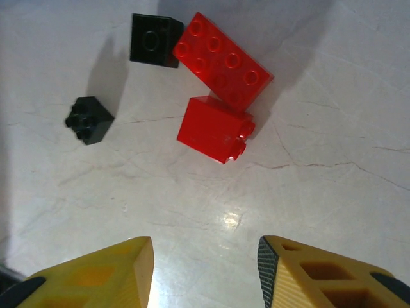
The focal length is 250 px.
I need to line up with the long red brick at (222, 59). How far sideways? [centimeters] right by 1.1 centimeters
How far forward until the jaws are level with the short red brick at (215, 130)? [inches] 3.3 inches
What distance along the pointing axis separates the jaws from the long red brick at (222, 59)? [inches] 4.0 inches
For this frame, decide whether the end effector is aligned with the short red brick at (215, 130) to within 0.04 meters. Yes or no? yes
